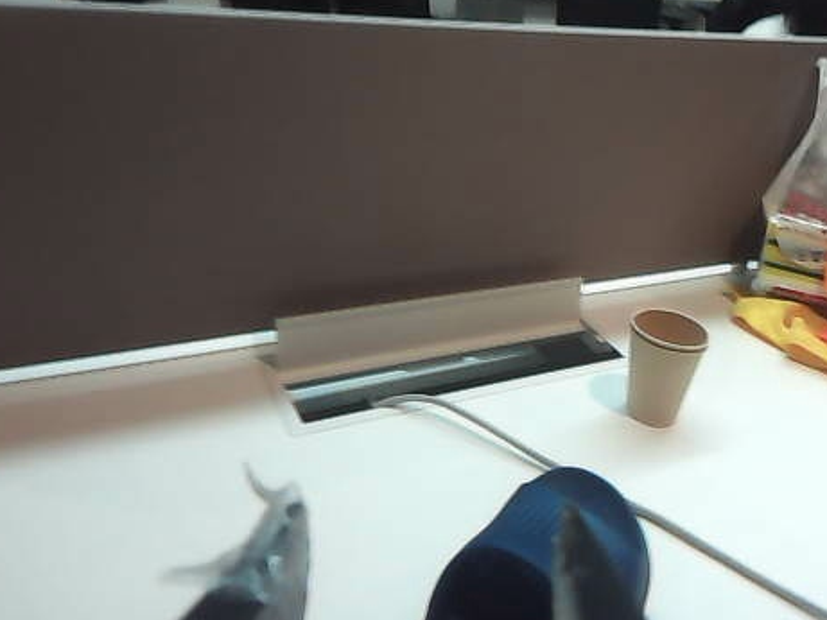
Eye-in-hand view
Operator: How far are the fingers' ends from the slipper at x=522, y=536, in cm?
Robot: Roughly 44.1 cm.
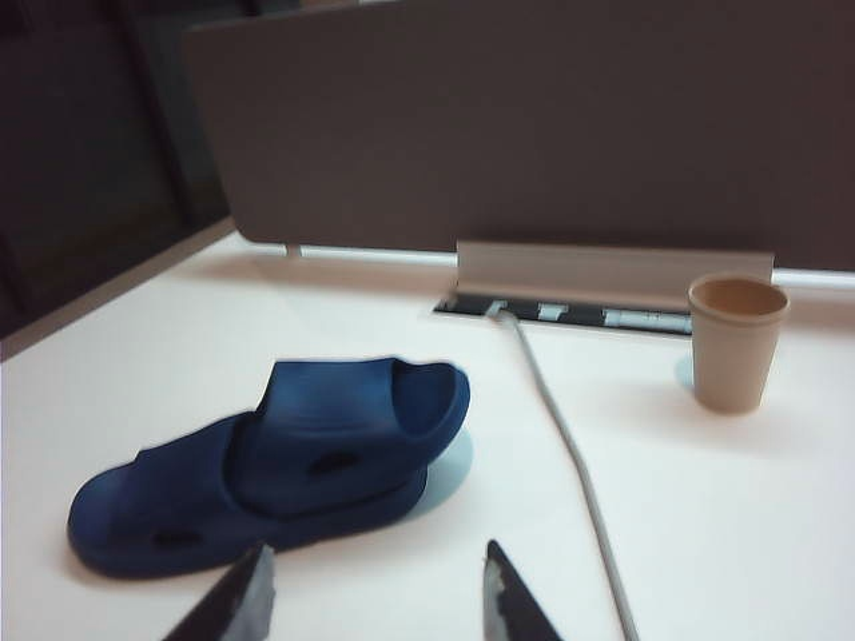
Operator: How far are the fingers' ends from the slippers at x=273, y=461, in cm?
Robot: Roughly 34.4 cm.
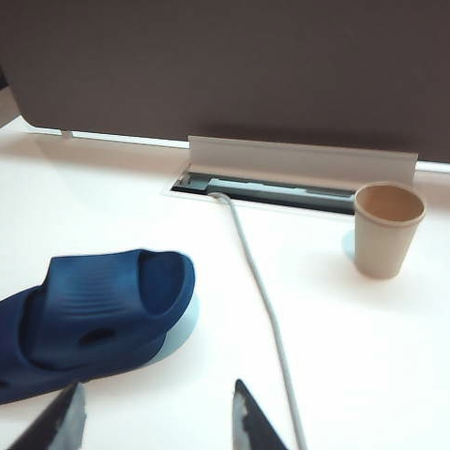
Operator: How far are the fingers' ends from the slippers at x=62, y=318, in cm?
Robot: Roughly 33.7 cm.
